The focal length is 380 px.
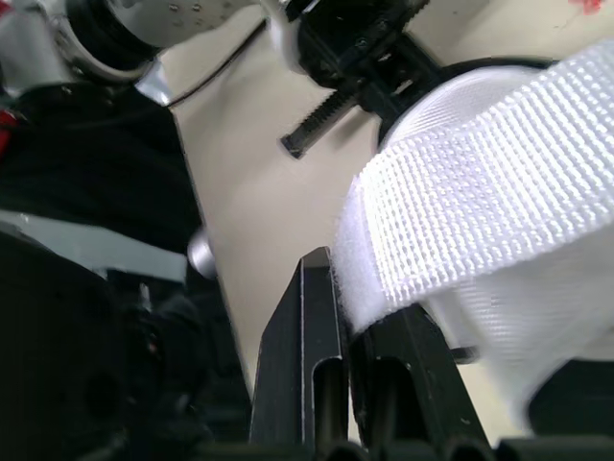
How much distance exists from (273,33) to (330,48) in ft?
0.102

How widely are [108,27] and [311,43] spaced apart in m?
0.142

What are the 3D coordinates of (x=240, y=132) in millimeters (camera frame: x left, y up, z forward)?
(50, 73, 271)

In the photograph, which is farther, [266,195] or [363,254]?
[266,195]

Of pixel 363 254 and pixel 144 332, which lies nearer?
pixel 363 254

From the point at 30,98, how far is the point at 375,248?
28.4cm

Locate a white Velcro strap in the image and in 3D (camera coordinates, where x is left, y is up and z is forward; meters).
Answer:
[481, 182], at (-0.029, 0.008, 0.062)

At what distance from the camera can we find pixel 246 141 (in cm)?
26.5

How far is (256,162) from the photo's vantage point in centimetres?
25.5

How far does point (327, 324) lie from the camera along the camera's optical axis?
0.208 ft

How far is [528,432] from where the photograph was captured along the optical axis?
12.5 cm

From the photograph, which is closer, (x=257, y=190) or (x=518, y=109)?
(x=518, y=109)

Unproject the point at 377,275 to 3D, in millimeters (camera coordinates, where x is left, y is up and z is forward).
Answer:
(-12, -7, 64)

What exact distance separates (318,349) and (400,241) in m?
0.022

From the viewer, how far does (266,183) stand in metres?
0.245

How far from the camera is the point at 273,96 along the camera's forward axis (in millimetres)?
257

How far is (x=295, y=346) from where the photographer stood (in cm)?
6.2

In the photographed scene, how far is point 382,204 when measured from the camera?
0.066m
